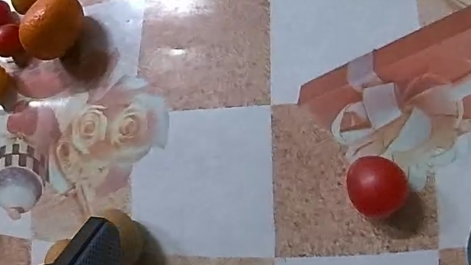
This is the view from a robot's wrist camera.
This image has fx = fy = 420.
[request] Moving sideways, through which edge could the red cherry tomato at [375, 183] leave the frame only after the longer trip: right or left?
[reply] left
[request] Would swinging the camera left bring the red cherry tomato at [375, 183] closer to the middle of the image?
[reply] no
